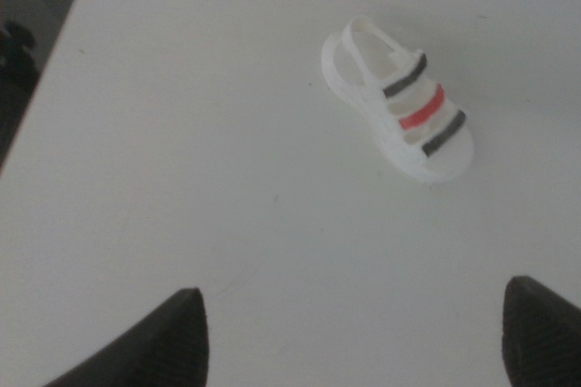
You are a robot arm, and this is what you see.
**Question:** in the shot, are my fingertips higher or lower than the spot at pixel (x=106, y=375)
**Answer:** higher

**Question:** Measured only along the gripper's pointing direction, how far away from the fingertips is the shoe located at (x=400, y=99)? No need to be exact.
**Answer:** 21 centimeters

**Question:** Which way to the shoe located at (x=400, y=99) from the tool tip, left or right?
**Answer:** right

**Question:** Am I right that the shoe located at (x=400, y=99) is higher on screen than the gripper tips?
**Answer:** yes

